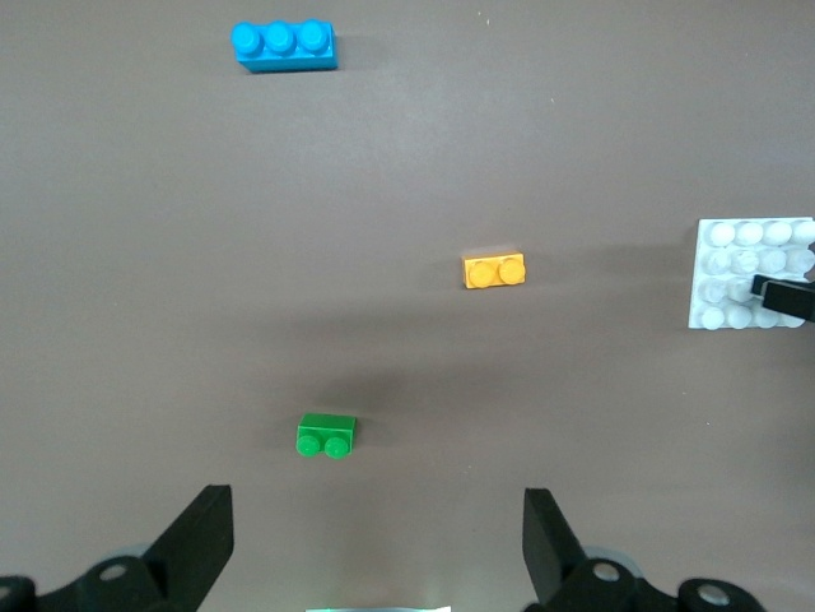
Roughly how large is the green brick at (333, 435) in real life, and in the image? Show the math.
Actual size ≈ 6.6 cm
Opposite edges: (297, 434), (354, 437)
Size in the image = √((354 - 297)² + (437 - 434)²) = 57 px
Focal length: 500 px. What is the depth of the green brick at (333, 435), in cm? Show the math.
Distance from the camera = focal length × actual size / size in the image = 500 × 6.6 / 57 = 57.9 cm
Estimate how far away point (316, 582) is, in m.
0.654
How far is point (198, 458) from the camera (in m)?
0.611
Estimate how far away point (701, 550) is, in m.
0.651
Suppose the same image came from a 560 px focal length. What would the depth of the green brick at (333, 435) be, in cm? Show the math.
Distance from the camera = focal length × actual size / size in the image = 560 × 6.6 / 57 = 64.8 cm
